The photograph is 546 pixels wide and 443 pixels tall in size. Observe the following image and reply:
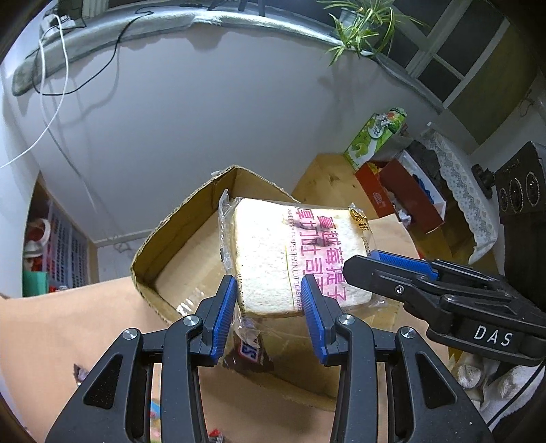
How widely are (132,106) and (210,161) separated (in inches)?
12.15

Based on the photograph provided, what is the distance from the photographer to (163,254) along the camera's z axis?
0.20 metres

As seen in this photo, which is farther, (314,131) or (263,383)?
(314,131)

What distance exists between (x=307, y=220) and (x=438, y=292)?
9.5cm

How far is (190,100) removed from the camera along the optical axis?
0.40 metres

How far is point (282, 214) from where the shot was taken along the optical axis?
140mm

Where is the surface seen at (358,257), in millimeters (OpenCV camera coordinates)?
(53, 19, 116)

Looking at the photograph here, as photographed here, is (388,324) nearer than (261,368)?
No

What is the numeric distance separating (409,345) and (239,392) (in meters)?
0.20

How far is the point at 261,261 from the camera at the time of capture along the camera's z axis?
0.407ft

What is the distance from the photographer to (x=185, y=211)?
0.20m

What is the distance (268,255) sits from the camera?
12.6 centimetres

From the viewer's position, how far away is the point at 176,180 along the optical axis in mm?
625

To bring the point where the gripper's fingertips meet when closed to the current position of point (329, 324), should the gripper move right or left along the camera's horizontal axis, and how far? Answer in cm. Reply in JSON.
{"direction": "right", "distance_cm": 2.4}

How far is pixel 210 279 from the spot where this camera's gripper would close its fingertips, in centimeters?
11.0

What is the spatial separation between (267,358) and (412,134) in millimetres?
1144

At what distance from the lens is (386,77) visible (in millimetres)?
472

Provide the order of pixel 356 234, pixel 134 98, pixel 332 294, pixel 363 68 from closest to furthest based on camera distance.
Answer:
pixel 332 294 < pixel 356 234 < pixel 134 98 < pixel 363 68

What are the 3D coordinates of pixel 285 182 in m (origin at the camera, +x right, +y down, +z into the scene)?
(0.072, -0.189, 0.896)

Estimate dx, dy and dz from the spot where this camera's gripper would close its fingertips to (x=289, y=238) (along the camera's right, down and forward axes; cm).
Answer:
(1.4, -2.7, 0.3)

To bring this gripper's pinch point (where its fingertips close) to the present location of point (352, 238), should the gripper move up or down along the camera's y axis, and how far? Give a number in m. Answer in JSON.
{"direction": "up", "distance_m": 0.026}

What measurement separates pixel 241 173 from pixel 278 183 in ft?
2.18

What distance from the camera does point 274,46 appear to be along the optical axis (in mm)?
332

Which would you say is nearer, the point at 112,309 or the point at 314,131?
the point at 112,309

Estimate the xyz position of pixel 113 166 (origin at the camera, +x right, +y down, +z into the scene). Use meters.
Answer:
(-0.437, -0.168, 0.452)

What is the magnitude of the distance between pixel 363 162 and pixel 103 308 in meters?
0.88

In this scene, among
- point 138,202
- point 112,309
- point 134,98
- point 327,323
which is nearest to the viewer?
point 327,323
